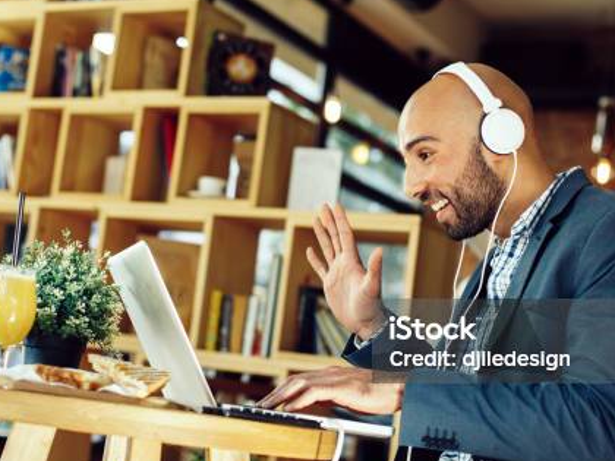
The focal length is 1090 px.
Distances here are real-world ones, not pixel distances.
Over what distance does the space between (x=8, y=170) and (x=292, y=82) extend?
3000mm

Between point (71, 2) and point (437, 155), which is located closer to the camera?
point (437, 155)

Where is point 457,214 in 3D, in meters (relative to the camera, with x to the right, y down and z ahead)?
(0.22, -0.02, 1.61)

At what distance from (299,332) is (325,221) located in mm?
2203

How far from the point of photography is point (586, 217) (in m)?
1.44

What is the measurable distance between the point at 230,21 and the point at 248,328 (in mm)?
1210

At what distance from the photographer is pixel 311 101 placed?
7178 mm

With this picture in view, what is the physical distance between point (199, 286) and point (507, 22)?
5.37 m

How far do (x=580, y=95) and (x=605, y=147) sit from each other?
2.29 m

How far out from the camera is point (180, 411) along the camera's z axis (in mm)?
1258

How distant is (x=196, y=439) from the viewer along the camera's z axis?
1.25 m

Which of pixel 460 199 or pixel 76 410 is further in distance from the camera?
pixel 460 199

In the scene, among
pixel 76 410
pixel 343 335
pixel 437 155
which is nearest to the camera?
pixel 76 410

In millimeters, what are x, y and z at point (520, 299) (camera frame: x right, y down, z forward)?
(286, 93, 1470)

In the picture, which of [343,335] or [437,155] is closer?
[437,155]

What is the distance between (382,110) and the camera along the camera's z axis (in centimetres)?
821

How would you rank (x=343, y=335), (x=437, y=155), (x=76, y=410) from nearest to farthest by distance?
1. (x=76, y=410)
2. (x=437, y=155)
3. (x=343, y=335)

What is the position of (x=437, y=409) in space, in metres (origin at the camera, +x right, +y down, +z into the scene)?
(0.16, 0.21, 1.31)

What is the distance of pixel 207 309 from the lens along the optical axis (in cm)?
385

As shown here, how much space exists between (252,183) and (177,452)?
1.02 metres

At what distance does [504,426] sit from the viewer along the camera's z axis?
1283mm

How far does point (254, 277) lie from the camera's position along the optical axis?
4176 mm

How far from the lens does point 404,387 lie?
1.35 m
